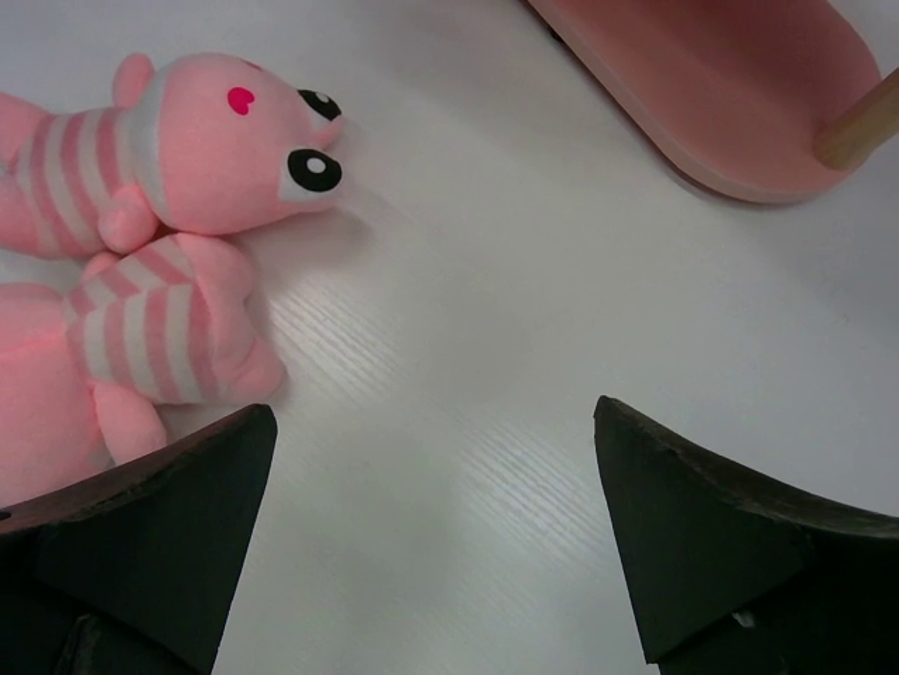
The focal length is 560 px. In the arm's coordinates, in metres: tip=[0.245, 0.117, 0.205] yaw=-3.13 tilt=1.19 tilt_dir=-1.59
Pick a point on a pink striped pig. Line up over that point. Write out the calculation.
Pink striped pig: at (207, 146)
Where the gripper would land: (420, 474)
Offset right in the image ≈ -0.108 m
Offset up in the image ≈ 0.150 m
Image right, in the arm's axes = (cos(yaw), sin(yaw)) = (cos(-3.13), sin(-3.13)) = (-1.000, -0.012)
Image up, in the arm's axes = (-sin(yaw), cos(yaw)) = (0.012, -1.000)
Move = offset right × image right + offset up × image up = -0.108 × (-1.000, -0.012) + 0.150 × (0.012, -1.000) = (0.110, -0.149) m
New position = tip + move = (0.245, 0.117) + (0.110, -0.149) = (0.355, -0.032) m
Length of the move = √(0.110² + (-0.149)²) = 0.185 m
Lined up already (within 0.02 m)? 0.185 ≥ 0.02, so no
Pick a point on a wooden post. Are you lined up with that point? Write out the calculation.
Wooden post: at (868, 123)
Where the gripper would land: (420, 474)
Offset right in the image ≈ 0.262 m
Offset up in the image ≈ 0.195 m
Image right, in the arm's axes = (cos(yaw), sin(yaw)) = (cos(-3.13), sin(-3.13)) = (-1.000, -0.012)
Image up, in the arm's axes = (-sin(yaw), cos(yaw)) = (0.012, -1.000)
Move = offset right × image right + offset up × image up = 0.262 × (-1.000, -0.012) + 0.195 × (0.012, -1.000) = (-0.260, -0.198) m
New position = tip + move = (0.245, 0.117) + (-0.260, -0.198) = (-0.015, -0.081) m
Length of the move = √((-0.260)² + (-0.198)²) = 0.327 m
Lined up (within 0.02 m)? 0.327 ≥ 0.02, so no
